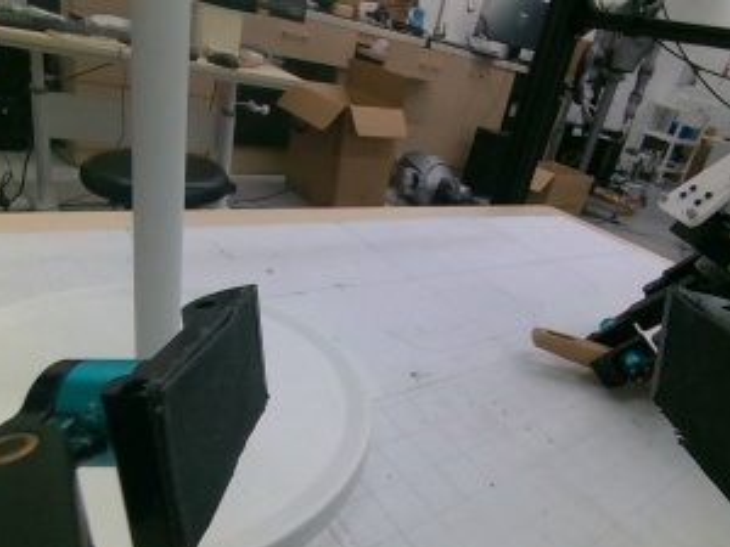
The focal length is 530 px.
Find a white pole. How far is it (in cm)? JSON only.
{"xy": [149, 309], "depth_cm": 22.1}
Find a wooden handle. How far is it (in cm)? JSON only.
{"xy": [565, 346], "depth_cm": 36.9}
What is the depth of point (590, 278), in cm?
56.7
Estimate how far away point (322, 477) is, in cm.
22.7
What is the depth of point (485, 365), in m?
0.36
